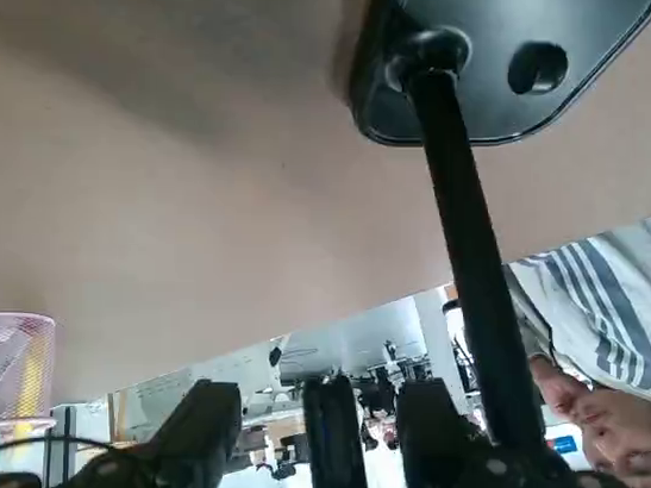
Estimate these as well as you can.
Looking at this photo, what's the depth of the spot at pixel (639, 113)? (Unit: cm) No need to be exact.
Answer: about 30 centimeters
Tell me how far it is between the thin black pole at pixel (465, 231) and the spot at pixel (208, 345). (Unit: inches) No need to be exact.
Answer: about 22 inches
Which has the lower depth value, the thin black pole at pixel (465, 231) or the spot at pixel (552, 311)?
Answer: the thin black pole at pixel (465, 231)
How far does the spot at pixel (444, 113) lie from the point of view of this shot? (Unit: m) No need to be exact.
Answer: about 0.19 meters
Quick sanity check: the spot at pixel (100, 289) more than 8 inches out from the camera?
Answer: yes
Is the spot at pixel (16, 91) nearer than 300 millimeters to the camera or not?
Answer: yes
